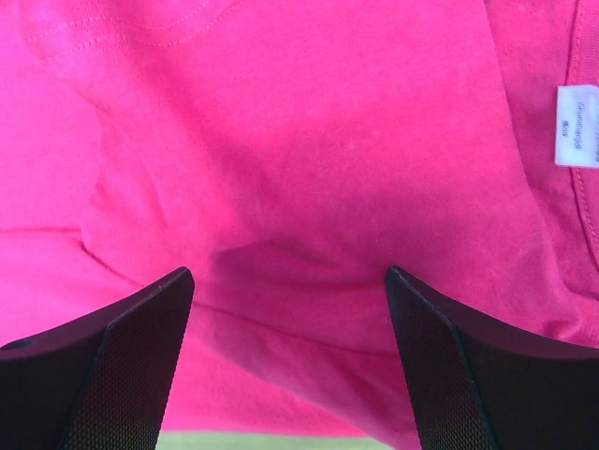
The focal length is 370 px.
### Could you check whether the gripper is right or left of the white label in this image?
left

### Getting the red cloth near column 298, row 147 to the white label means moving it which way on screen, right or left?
right

